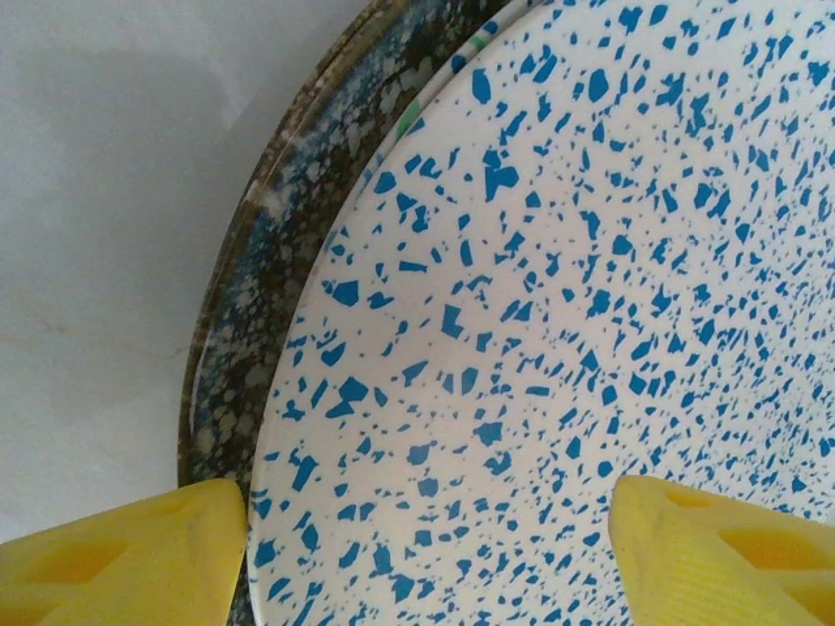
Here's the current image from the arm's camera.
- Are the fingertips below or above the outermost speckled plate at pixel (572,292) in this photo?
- below
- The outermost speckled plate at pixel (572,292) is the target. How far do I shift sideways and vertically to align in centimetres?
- right by 3.5 cm, up by 2.3 cm
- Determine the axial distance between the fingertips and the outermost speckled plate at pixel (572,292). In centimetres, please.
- 4.3 cm
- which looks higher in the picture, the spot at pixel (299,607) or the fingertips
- the fingertips
